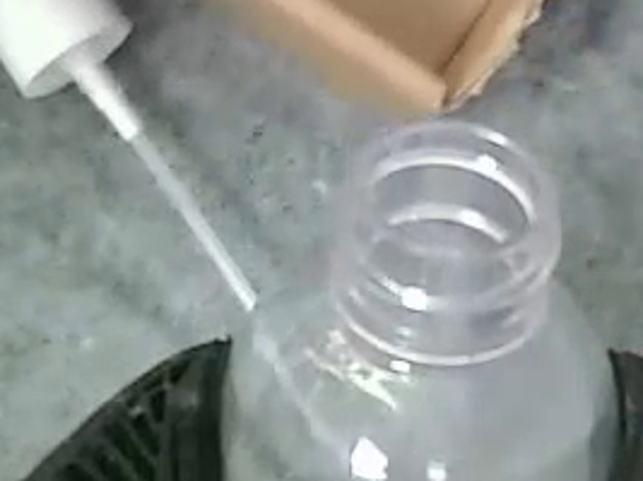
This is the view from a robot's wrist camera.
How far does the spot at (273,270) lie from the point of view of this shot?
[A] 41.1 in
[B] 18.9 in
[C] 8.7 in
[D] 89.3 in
C
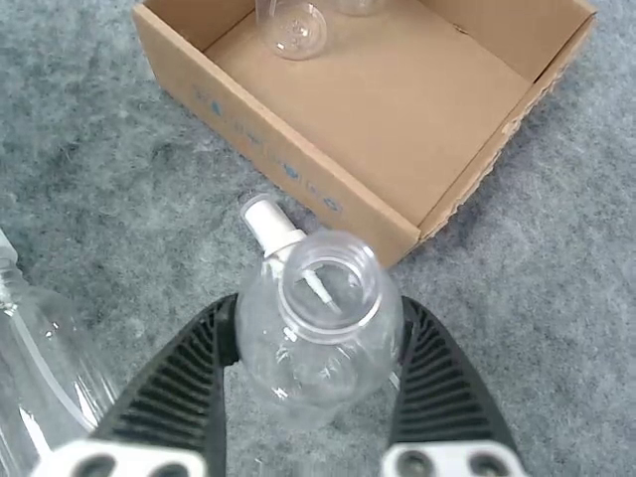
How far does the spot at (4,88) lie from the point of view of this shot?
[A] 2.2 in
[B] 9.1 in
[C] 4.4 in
B
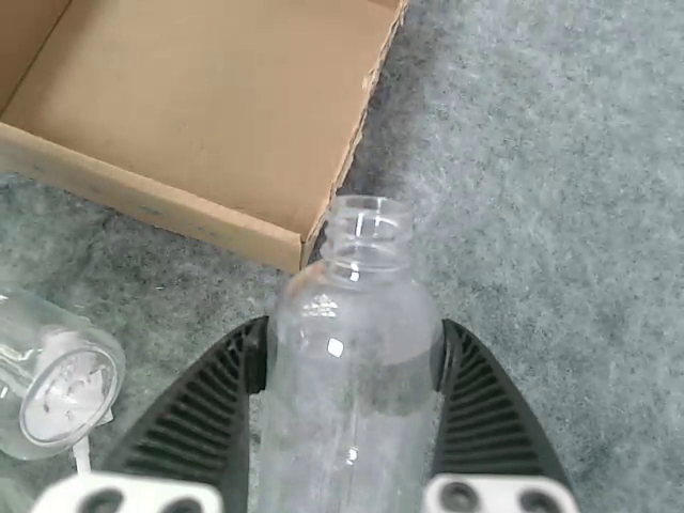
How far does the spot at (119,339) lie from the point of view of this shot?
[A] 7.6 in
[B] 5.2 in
A
